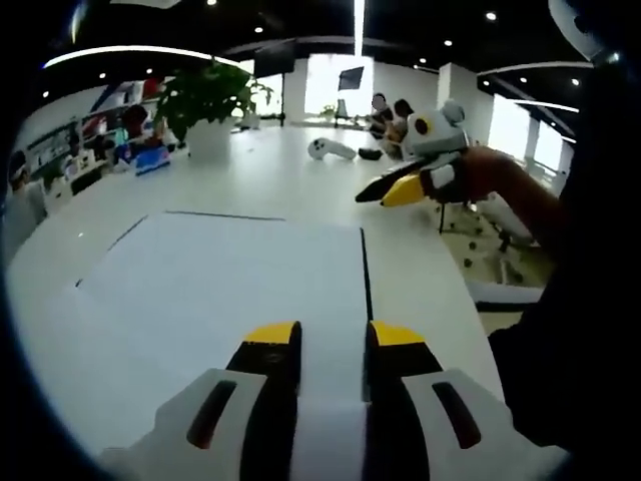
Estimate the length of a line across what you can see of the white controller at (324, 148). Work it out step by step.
Real size ~ 11.9 cm
Opposite edges: (307, 148), (352, 148)
Size in the image = 352 - 307 = 45 px
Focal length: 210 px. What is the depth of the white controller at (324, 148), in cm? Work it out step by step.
Depth = focal length * real size / size in the image = 210 * 11.9 / 45 = 55.5 cm
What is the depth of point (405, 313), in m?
0.144
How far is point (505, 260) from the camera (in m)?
1.402
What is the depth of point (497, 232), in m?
1.799
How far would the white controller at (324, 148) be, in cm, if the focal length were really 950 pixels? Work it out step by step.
Depth = focal length * real size / size in the image = 950 * 11.9 / 45 = 251.2 cm
